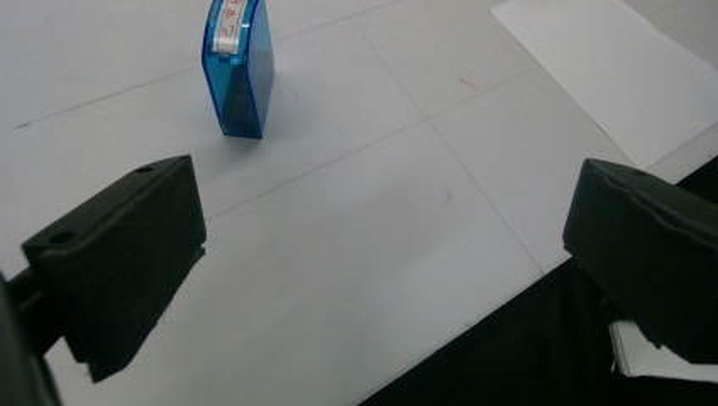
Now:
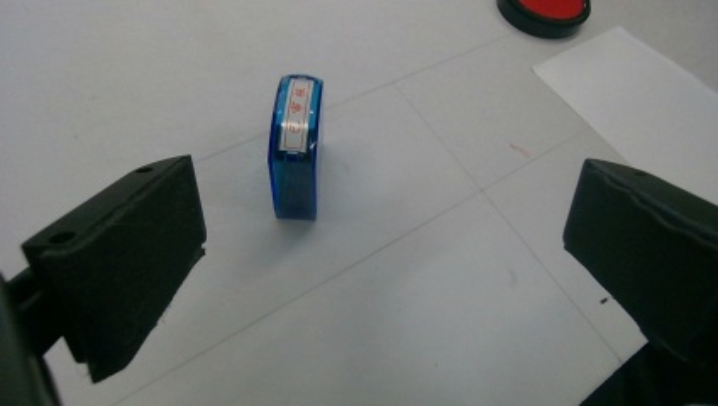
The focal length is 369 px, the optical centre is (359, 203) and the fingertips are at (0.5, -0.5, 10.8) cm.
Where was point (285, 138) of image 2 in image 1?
[218, 41]
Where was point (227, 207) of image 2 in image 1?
[177, 124]
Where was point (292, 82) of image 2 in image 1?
out of view
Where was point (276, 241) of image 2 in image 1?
[222, 155]
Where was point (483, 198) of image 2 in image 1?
[427, 126]
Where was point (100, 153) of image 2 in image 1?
[54, 71]
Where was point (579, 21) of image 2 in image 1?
out of view
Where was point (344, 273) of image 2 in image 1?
[286, 186]
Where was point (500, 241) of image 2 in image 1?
[439, 164]
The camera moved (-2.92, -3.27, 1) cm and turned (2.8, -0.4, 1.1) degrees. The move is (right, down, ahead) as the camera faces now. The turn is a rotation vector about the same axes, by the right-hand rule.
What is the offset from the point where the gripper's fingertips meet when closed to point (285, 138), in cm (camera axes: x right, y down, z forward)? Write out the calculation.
Match in image 1: (218, 41)
Lens distortion: small
Corrected for the turn = (218, 41) rotated by (-2.8, 0.4, -1.1) degrees = (221, 65)
Disparity in y = 65 - 138 = -73 px
Pixels from centre = 65 - 203 = -138 px
Depth = (focal length · move down - pixels from centre · move ahead) / disparity = (369 · (-3.27) - (-138) · 1) / (-73) = (-1206.63 - (-138)) / (-73) = -1068.63 / (-73) = 14.6 cm
Right of the camera = (x - centre x) · depth / focal length = (285 - 359) · 14.6 / 369 = -2.9 cm
Down from the camera = (y - centre y) · depth / focal length = (138 - 203) · 14.6 / 369 = -2.6 cm
From the fingertips = (right, down, depth) - fingertips = (-2.9, -2.6, 14.6) - (0.5, -0.5, 10.8) = (-3.4, -2.1, 3.8) cm
Is that point where the fingertips would close? no
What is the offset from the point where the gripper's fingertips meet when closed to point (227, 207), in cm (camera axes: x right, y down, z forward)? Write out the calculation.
Match in image 1: (177, 124)
Lens distortion: small
Corrected for the turn = (177, 124) rotated by (-2.8, 0.4, -1.1) degrees = (181, 146)
Disparity in y = 146 - 207 = -61 px
Pixels from centre = 146 - 203 = -57 px
Depth = (focal length · move down - pixels from centre · move ahead) / disparity = (369 · (-3.27) - (-57) · 1) / (-61) = (-1206.63 - (-57)) / (-61) = -1149.63 / (-61) = 18.8 cm
Right of the camera = (x - centre x) · depth / focal length = (227 - 359) · 18.8 / 369 = -6.7 cm
Down from the camera = (y - centre y) · depth / focal length = (207 - 203) · 18.8 / 369 = 0.2 cm
From the fingertips = (right, down, depth) - fingertips = (-6.7, 0.2, 18.8) - (0.5, -0.5, 10.8) = (-7.2, 0.7, 8.0) cm
Is that point where the fingertips would close? no
